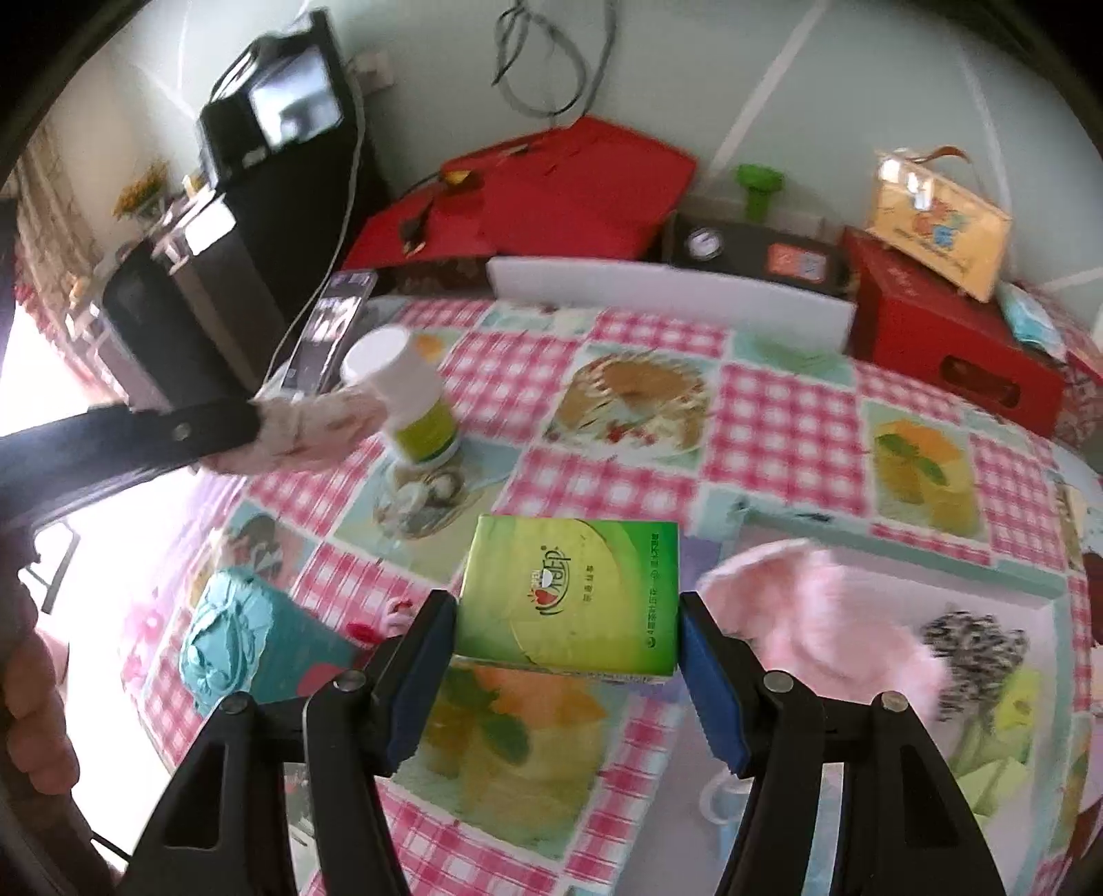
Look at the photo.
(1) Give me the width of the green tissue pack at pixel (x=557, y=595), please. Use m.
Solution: roughly 0.062 m
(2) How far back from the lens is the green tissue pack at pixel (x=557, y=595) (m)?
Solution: roughly 0.116 m
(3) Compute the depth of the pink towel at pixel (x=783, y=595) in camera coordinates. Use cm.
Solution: roughly 16.4 cm
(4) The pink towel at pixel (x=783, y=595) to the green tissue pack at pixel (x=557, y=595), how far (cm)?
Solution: roughly 11.2 cm
